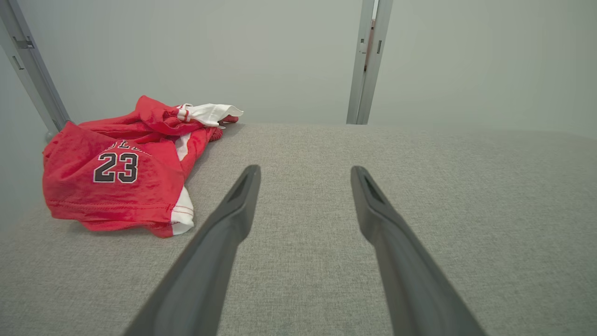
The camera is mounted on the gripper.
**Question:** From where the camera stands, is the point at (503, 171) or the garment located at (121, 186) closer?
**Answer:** garment located at (121, 186)

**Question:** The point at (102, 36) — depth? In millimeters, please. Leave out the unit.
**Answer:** 636

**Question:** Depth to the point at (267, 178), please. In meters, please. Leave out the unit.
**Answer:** 0.295

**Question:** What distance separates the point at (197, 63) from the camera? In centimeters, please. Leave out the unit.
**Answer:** 67.9

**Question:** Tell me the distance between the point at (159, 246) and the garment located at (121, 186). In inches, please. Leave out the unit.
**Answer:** 3.0

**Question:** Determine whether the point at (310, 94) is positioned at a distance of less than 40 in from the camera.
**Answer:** Yes

